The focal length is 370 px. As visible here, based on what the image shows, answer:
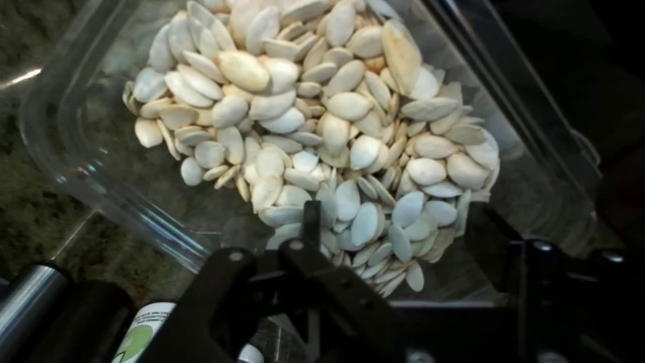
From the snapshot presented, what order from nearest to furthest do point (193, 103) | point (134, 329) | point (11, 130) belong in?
point (193, 103), point (11, 130), point (134, 329)

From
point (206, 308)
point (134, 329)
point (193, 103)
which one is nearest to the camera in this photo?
point (206, 308)

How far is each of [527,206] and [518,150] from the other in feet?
0.101

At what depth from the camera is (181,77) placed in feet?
0.460

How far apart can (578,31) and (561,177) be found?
59 millimetres

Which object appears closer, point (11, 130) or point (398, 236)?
point (398, 236)

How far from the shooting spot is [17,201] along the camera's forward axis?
219mm

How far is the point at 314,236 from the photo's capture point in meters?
0.131

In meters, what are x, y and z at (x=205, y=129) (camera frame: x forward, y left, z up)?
(0.156, 0.050, 0.023)

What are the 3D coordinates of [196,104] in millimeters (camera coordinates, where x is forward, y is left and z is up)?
(145, 50, 31)

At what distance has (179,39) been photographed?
135 millimetres

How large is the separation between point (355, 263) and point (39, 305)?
0.180 meters

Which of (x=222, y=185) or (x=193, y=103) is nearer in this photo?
(x=193, y=103)

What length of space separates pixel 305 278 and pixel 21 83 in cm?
18.4

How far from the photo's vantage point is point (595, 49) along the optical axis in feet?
0.491

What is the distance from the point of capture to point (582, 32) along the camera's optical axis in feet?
0.483

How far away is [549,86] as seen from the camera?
0.160 meters

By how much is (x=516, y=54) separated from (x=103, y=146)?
0.159m

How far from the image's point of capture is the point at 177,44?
0.135m

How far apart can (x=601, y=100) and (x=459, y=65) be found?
0.074m

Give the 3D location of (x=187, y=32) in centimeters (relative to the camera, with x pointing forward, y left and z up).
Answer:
(13.6, 5.1, 5.5)

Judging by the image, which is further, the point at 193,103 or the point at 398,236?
the point at 398,236

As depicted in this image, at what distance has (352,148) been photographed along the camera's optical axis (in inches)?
6.44
